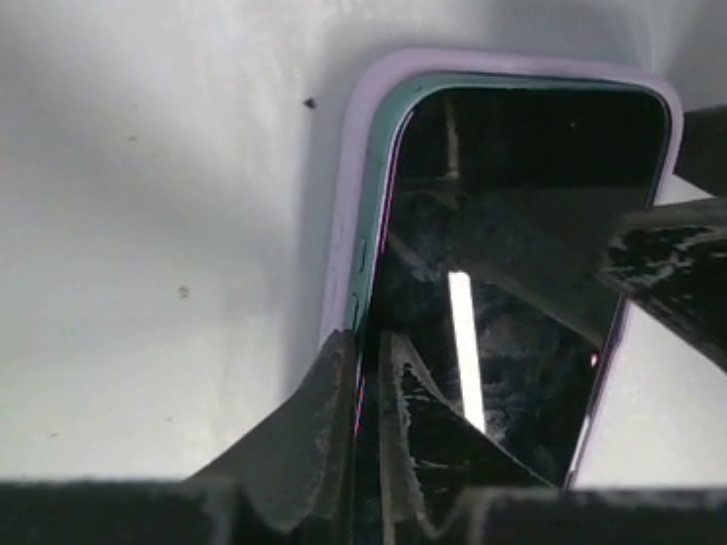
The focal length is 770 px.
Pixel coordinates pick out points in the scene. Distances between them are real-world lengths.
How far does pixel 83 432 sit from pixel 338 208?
2.67 inches

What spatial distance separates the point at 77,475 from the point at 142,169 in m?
0.07

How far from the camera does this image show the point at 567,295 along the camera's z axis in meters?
0.17

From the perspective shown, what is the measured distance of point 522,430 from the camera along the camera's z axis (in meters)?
0.18

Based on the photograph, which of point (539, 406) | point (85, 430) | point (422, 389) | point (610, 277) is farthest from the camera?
point (539, 406)

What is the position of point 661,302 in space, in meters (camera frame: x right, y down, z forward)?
(0.050, 0.005, 0.128)

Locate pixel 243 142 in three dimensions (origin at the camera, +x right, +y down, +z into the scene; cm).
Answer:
(-2.2, -2.4, 13.7)

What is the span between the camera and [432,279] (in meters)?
0.15

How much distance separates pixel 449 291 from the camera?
15.4 cm

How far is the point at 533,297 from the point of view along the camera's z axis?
162mm

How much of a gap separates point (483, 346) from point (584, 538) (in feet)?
0.43

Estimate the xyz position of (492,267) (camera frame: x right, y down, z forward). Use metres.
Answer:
(0.026, -0.001, 0.155)

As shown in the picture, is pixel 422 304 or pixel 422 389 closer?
pixel 422 389

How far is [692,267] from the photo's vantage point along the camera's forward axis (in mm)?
122

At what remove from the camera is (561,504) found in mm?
33

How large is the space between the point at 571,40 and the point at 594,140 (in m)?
0.02

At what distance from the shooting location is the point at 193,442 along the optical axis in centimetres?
16.4

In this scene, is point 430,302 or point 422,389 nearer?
point 422,389

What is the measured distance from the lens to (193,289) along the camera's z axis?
5.79 inches

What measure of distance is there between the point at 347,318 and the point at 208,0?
0.07 m

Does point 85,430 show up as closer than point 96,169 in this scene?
No

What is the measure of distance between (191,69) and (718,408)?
0.634 feet

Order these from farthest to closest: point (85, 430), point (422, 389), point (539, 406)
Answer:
point (539, 406), point (85, 430), point (422, 389)
